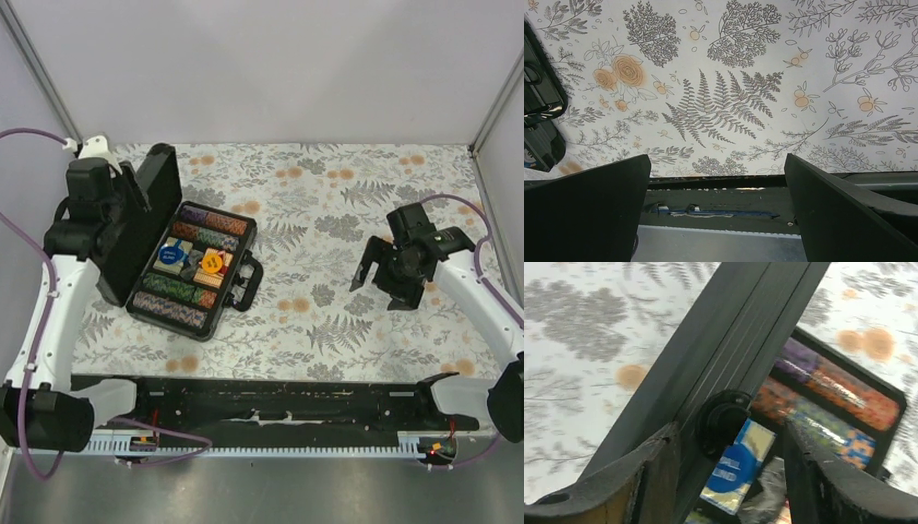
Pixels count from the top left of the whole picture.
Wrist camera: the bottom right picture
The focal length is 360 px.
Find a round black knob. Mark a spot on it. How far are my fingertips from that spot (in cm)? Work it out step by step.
Where the fingertips would meet: at (730, 433), depth ≈ 14.9 cm
Round black knob: at (726, 417), depth ≈ 16.1 cm
Ahead = object depth - fingertip depth = 16.1 - 14.9 = 1.2 cm
Right of the fingertips ≈ -0.2 cm
Down from the fingertips ≈ -0.6 cm
Straight-line distance = √(ahead² + right² + down²) = √(1.2² + (-0.2)² + (-0.6)²) = 1.4 cm
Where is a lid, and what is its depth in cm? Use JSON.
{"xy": [749, 321], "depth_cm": 17.4}
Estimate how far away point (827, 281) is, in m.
0.482
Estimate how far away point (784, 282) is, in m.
0.180
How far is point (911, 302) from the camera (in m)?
0.501
